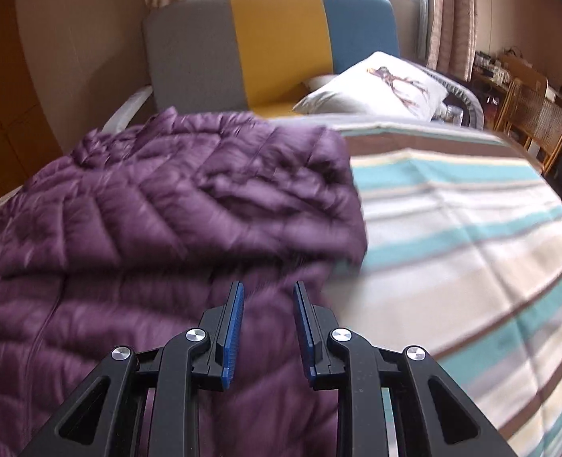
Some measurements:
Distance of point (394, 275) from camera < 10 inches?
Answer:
Yep
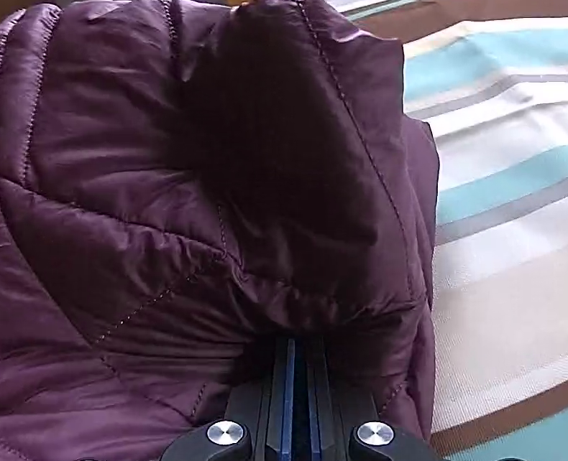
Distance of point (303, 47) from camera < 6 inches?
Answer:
Yep
